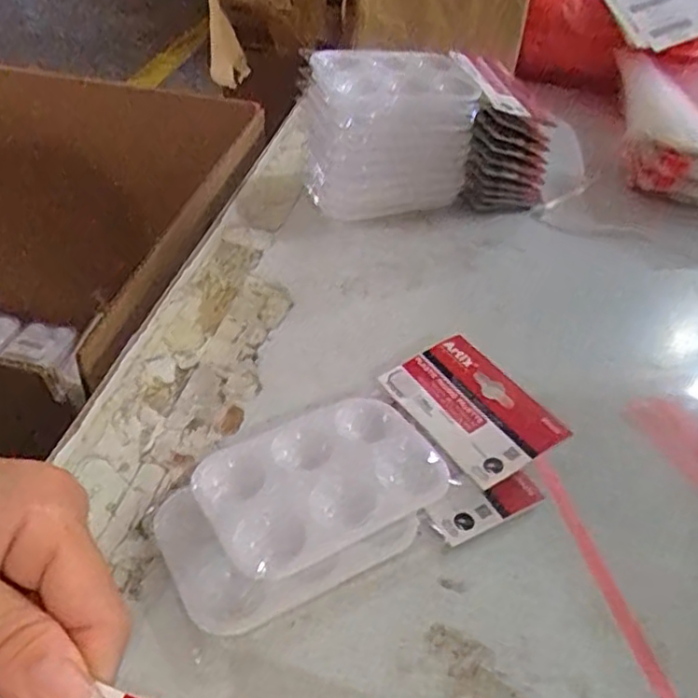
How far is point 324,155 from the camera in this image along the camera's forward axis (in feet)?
1.743

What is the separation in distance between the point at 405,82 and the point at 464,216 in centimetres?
12.3

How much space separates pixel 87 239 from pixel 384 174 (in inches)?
27.01

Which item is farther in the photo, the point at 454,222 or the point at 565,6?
the point at 565,6

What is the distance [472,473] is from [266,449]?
11.2cm

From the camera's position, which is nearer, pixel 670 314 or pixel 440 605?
pixel 440 605

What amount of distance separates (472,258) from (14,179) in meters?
0.869

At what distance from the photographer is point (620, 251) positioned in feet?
1.838

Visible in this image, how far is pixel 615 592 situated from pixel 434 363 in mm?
160

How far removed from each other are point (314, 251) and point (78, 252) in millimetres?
657

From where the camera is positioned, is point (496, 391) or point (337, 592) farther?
point (496, 391)

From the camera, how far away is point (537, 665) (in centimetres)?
31.1

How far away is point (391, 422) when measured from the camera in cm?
38.5

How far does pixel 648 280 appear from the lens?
525mm

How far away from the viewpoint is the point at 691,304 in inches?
20.01

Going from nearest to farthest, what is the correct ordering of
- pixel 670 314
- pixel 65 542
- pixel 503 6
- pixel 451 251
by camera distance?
pixel 65 542, pixel 670 314, pixel 451 251, pixel 503 6

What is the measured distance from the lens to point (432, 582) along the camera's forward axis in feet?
1.113

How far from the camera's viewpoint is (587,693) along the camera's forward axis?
0.302m

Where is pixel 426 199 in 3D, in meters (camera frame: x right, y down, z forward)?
(0.065, -0.126, 0.566)

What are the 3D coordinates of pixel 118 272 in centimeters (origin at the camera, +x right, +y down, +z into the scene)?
(-35.3, -11.6, 103.3)

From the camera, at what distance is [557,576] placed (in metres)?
0.342

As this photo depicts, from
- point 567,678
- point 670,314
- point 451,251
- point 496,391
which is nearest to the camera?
point 567,678

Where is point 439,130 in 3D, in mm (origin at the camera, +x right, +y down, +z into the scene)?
(69, -169, 520)
